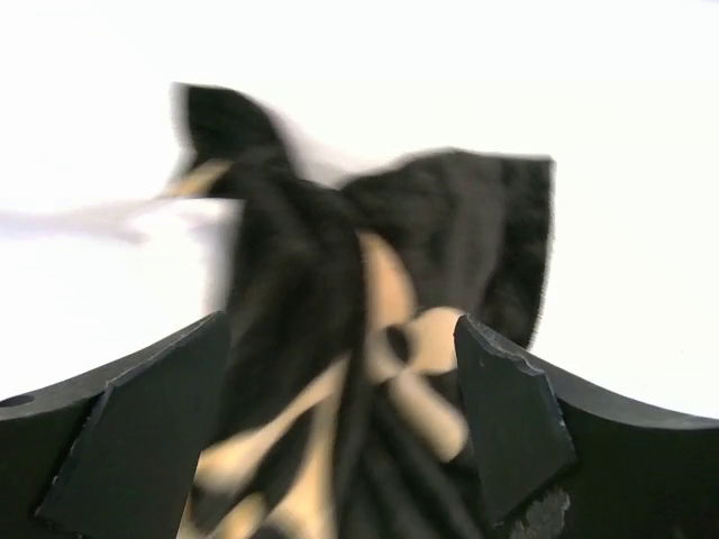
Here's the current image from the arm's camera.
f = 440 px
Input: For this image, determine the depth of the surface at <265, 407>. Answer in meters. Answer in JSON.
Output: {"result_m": 0.244}
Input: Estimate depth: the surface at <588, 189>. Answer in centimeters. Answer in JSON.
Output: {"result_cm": 37.9}
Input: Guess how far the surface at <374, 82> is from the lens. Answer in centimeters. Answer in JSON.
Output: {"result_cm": 42.9}
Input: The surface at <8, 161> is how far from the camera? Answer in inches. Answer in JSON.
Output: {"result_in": 19.6}
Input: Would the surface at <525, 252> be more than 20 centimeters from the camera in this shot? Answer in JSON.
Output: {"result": true}
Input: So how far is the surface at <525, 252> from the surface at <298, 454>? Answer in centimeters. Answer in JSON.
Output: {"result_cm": 23.7}
